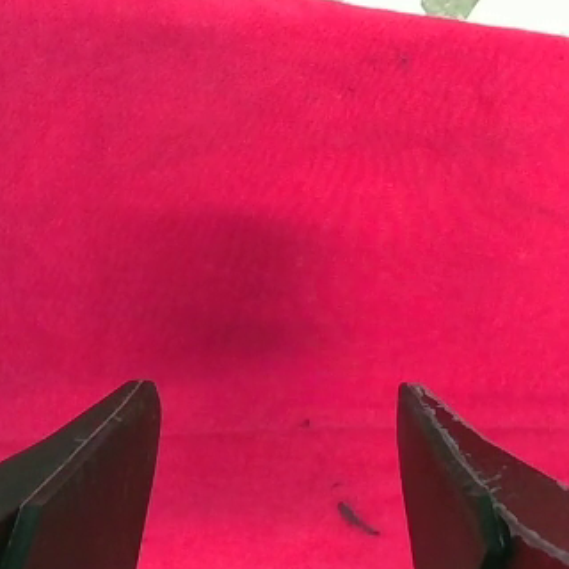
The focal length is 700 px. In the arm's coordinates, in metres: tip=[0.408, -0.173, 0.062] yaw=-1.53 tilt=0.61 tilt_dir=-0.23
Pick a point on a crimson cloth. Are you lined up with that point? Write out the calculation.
Crimson cloth: pixel (40, 178)
Spot straight below the gripper: (252, 330)
Gap right in the image ~ -0.051 m
Gap up in the image ~ 0.042 m
Image right, in the arm's axes = (cos(yaw), sin(yaw)) = (cos(-1.53), sin(-1.53)) = (0.041, -0.999)
Image up, in the arm's axes = (-sin(yaw), cos(yaw)) = (0.999, 0.041)
Move = gap right * image right + gap up * image up = -0.051 * (0.041, -0.999) + 0.042 * (0.999, 0.041) = (0.040, 0.053) m
Goal = tip + move = (0.408, -0.173) + (0.040, 0.053) = (0.448, -0.120) m
Length of the move = sqrt(0.040**2 + 0.053**2) = 0.066 m
Lined up (within 0.02 m)? 0.066 >= 0.02, so no
